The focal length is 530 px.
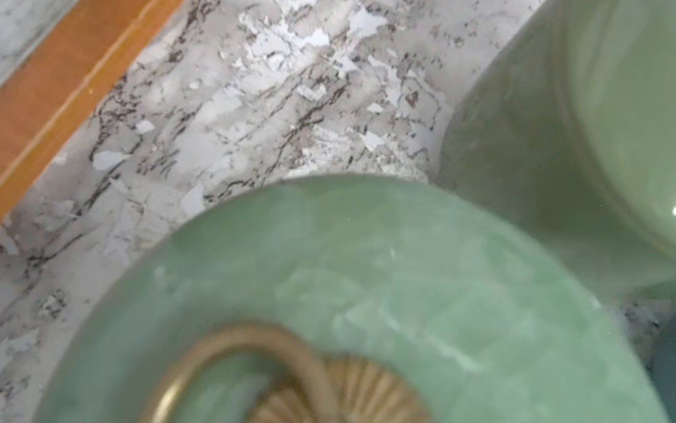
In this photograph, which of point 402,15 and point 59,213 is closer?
point 59,213

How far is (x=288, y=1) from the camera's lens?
6.95 inches

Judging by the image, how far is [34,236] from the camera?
5.79 inches

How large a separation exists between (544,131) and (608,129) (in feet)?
0.046

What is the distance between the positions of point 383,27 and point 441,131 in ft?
0.128

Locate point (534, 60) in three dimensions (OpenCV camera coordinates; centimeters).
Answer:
(4.2, -3.0, 11.2)

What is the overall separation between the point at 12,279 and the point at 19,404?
30 millimetres

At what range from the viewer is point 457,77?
182 millimetres

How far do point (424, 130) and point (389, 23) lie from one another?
38 millimetres

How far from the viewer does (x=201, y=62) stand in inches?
6.56

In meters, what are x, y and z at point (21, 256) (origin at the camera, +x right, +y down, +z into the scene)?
(-0.085, 0.011, 0.146)

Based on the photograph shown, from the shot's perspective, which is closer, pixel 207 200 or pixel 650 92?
pixel 650 92

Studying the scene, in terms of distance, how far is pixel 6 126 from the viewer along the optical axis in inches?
5.07

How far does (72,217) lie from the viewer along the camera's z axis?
15.0 cm

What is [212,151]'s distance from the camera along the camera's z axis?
16.1 centimetres

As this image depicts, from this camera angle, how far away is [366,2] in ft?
0.597

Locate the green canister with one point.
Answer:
[353,276]

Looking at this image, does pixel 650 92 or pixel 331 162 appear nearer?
pixel 650 92
